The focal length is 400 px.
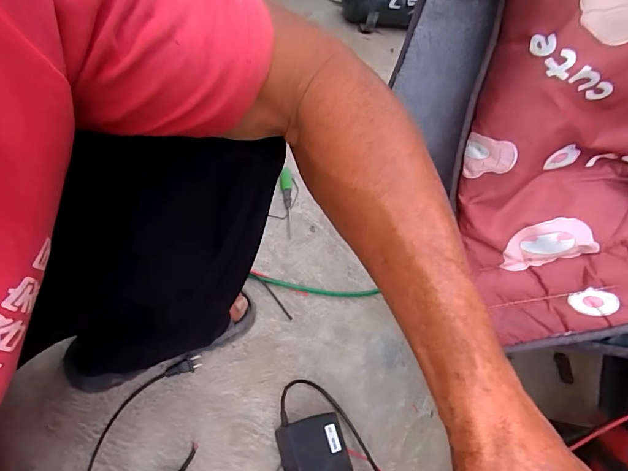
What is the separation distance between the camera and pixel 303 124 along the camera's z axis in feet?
0.846

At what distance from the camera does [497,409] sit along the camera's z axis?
19.7cm

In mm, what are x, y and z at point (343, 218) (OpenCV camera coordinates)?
(19, -11, 265)

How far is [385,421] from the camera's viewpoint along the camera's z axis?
2.216ft

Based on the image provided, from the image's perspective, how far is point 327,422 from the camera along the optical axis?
0.581m

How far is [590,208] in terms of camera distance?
1.504 feet

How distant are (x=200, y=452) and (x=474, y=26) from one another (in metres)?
0.631

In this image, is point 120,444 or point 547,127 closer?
point 547,127

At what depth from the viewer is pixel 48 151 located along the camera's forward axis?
0.170 m

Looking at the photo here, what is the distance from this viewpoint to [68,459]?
513 mm

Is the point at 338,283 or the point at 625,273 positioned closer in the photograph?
the point at 625,273

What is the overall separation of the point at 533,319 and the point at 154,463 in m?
0.523

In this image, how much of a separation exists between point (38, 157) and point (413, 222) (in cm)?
19.0

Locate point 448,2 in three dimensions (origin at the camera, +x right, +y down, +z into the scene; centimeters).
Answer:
(14.0, -24.5, 43.2)

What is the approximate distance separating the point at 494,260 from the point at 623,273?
0.427ft

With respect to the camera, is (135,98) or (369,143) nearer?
(135,98)

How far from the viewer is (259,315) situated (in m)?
0.693

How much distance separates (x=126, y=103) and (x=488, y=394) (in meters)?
0.228

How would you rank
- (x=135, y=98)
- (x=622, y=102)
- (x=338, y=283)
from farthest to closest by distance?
(x=338, y=283) > (x=622, y=102) > (x=135, y=98)

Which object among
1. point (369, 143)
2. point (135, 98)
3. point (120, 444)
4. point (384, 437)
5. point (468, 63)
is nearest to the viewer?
point (135, 98)

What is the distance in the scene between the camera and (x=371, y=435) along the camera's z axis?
25.71 inches

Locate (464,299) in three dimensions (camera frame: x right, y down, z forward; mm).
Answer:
(79, 34, 217)

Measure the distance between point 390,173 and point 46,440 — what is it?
1.897 feet
